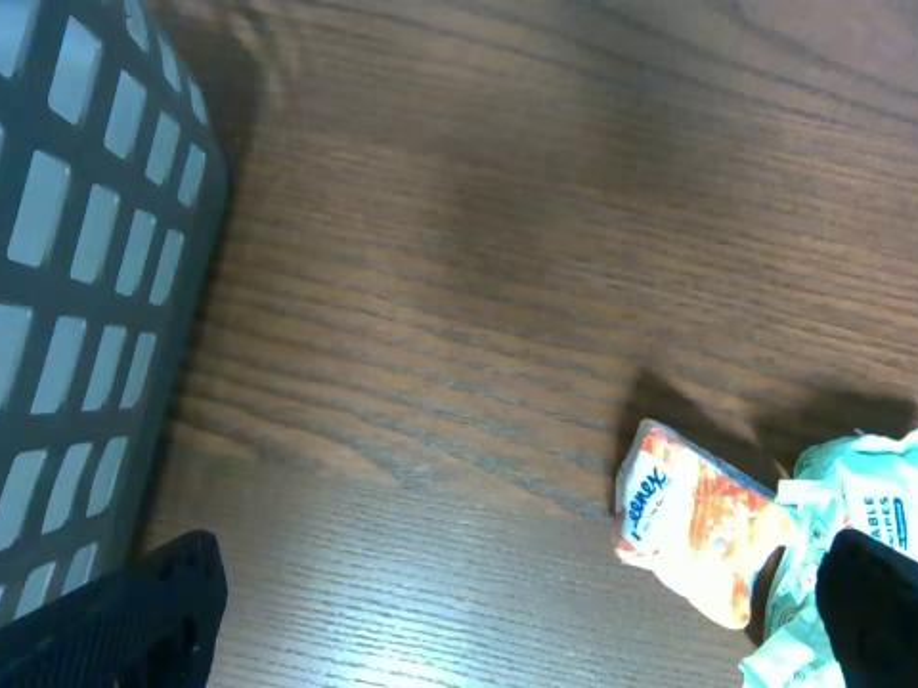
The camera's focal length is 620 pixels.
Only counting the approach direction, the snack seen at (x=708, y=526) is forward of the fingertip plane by 4 inches.
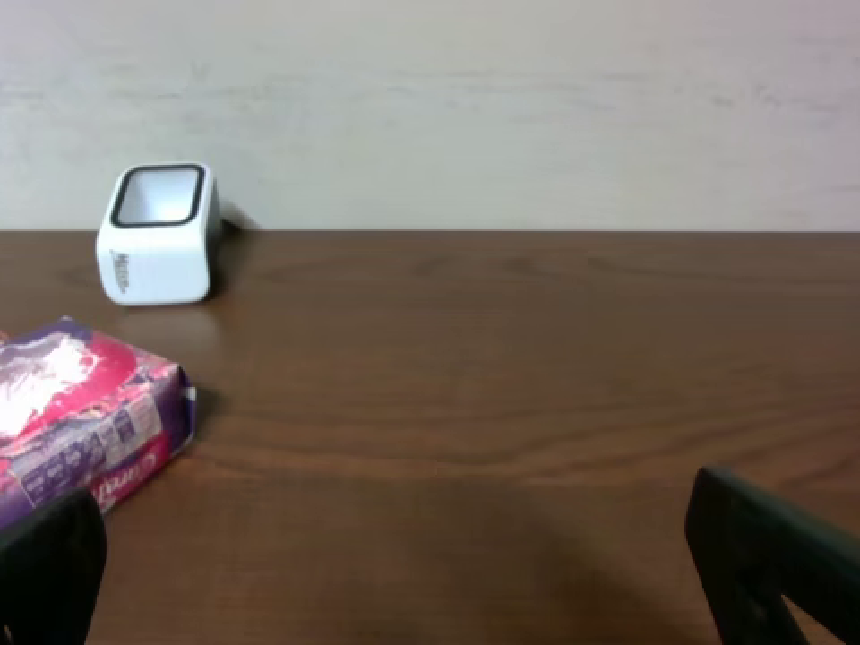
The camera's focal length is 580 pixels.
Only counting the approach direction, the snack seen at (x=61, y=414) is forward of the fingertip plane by 7 inches.
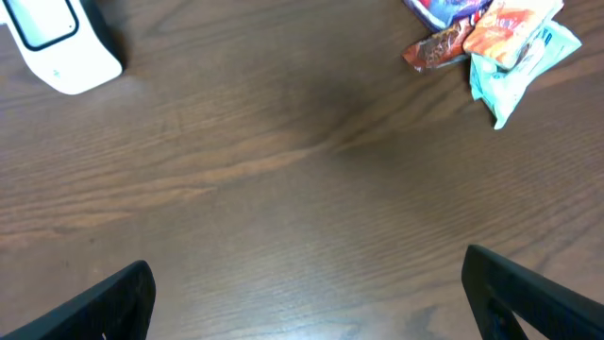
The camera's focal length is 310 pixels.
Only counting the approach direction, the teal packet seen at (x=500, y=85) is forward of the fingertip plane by 10 inches.
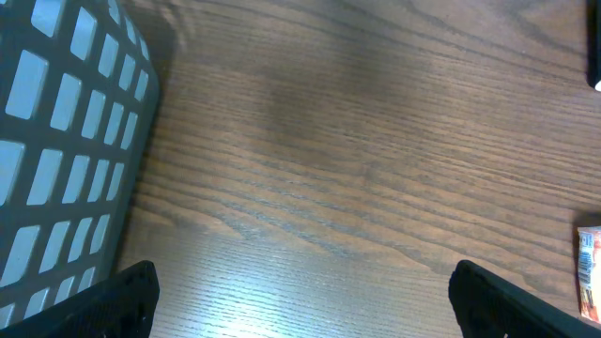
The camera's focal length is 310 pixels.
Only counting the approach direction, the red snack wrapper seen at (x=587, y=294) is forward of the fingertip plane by 4 inches.
